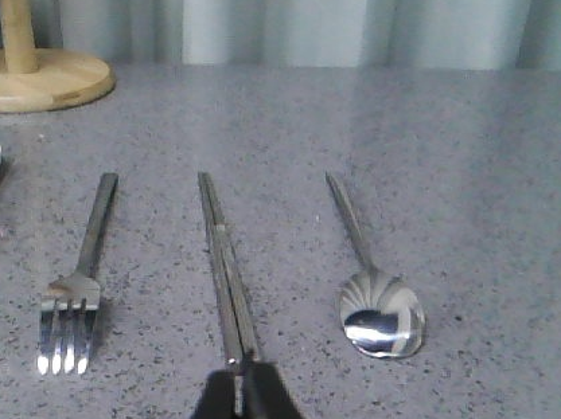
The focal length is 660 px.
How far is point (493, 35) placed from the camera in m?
0.673

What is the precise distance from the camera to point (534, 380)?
0.903ft

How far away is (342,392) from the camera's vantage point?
258 mm

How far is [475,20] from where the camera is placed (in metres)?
0.667

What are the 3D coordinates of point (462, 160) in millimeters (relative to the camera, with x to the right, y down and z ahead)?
(125, -34, 473)

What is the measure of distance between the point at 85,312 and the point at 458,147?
0.320m

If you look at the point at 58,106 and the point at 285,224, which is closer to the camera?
the point at 285,224

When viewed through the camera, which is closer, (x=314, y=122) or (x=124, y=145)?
(x=124, y=145)

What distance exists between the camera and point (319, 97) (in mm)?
582

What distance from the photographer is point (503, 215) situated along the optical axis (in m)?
0.403

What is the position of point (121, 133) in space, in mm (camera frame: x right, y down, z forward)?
(-115, -55, 475)

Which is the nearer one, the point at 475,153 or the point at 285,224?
the point at 285,224

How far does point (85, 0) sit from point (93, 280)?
385mm

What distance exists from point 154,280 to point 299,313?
7.2cm

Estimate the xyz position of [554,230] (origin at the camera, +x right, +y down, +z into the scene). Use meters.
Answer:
(0.155, 0.012, 0.392)

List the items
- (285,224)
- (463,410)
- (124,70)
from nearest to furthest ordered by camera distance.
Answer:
(463,410)
(285,224)
(124,70)

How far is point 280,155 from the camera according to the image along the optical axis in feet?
1.513

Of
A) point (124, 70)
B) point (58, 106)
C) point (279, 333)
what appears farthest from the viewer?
point (124, 70)

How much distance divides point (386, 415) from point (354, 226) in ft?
0.465

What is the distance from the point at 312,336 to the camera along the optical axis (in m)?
0.288

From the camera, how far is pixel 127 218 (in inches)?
14.45

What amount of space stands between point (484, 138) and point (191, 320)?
312 mm

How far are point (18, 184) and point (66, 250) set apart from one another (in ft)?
0.280
